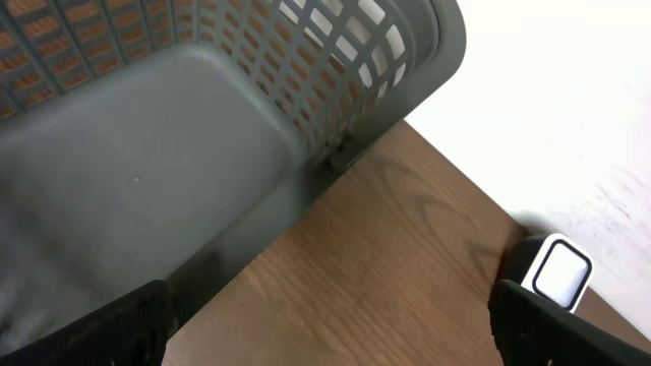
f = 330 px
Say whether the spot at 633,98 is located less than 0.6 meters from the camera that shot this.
yep

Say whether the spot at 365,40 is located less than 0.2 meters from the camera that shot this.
nope

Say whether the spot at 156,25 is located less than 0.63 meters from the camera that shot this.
yep

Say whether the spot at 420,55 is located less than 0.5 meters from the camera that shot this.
yep

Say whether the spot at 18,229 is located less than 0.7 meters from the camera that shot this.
yep

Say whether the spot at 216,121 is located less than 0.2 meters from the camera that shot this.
nope

